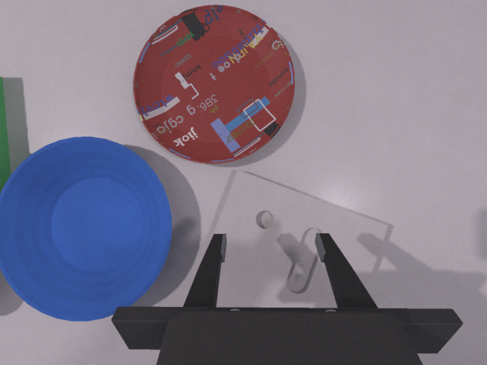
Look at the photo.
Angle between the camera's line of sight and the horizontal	87°
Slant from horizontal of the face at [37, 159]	33°
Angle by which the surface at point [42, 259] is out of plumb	59°
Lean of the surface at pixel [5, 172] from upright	0°
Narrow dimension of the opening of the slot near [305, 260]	0.7 inches
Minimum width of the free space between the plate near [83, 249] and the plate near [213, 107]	0.7 inches
